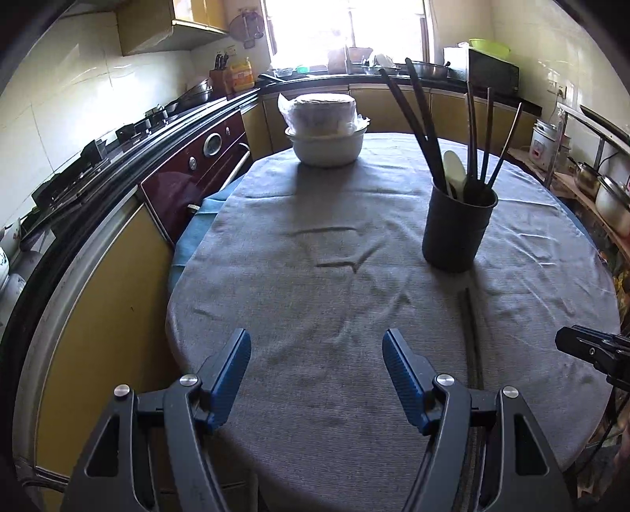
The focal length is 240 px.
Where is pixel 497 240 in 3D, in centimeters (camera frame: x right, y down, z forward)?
(28.6, -4.7, 29.7)

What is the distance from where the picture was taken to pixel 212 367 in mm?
83

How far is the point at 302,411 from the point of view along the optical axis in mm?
190

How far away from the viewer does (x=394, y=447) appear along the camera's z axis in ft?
0.51

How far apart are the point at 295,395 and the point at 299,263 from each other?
0.17m

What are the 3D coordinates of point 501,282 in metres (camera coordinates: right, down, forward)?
(0.245, 0.016, 0.247)

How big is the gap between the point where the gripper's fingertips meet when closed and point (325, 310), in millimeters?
130

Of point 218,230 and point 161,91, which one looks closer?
point 218,230

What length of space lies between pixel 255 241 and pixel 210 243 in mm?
79

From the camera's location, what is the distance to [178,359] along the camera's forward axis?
0.24 metres

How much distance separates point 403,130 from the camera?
105.0 cm

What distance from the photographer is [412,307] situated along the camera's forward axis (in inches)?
9.75

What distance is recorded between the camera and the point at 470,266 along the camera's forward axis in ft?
0.88

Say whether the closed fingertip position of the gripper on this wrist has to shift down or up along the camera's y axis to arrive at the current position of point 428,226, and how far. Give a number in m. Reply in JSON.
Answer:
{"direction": "up", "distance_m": 0.088}

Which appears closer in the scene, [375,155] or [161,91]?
[375,155]

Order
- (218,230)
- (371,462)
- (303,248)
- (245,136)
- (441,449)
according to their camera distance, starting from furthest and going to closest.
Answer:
(245,136), (218,230), (303,248), (371,462), (441,449)

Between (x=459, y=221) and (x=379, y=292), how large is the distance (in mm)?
119

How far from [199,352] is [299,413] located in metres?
0.13

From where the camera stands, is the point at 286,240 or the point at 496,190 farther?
the point at 496,190

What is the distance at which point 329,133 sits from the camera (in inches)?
16.53

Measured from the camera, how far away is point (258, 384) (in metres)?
0.21

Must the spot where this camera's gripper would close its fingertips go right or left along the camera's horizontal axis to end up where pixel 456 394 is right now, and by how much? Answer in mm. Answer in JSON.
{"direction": "right", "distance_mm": 49}

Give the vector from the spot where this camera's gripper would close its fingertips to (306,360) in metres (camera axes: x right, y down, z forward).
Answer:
(-0.008, 0.052, 0.093)

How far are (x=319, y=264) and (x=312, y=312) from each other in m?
0.07

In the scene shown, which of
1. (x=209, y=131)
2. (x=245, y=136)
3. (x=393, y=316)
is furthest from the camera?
(x=245, y=136)

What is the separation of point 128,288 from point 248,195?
285 millimetres

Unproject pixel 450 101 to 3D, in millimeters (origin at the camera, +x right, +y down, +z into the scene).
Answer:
(712, -889, 888)
